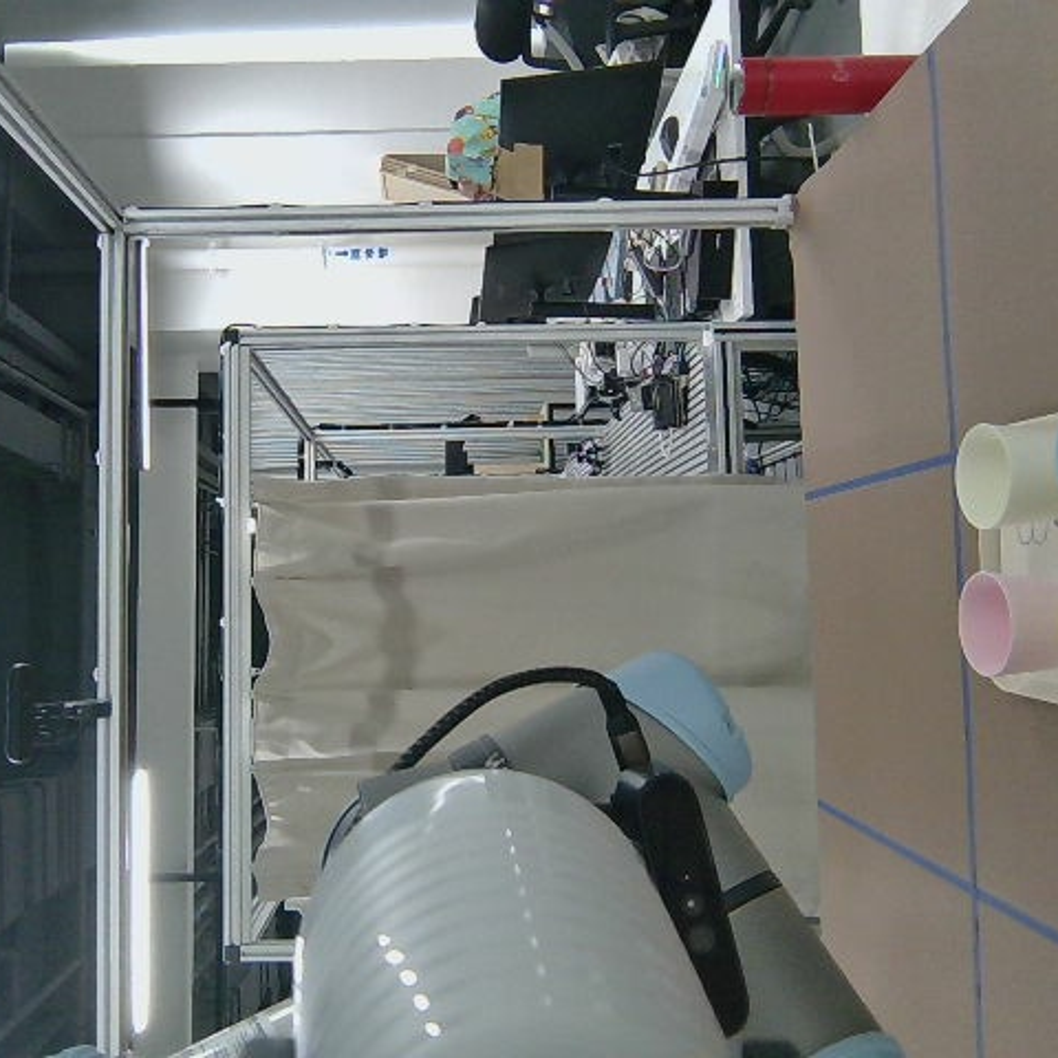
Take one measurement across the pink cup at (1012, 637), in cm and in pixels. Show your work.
True size ≈ 6.7 cm
Endpoints: (1012, 576), (1012, 673)
Apparent size = 673 - 576 = 97 px
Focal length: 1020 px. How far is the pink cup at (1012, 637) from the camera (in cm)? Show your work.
Distance = focal length × true size / apparent size = 1020 × 6.7 / 97 = 70.5 cm
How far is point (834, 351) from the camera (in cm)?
123.1
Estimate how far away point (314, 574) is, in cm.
190.6
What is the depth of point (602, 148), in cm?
215.0
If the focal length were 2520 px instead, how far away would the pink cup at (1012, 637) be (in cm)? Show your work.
Distance = focal length × true size / apparent size = 2520 × 6.7 / 97 = 174.1 cm
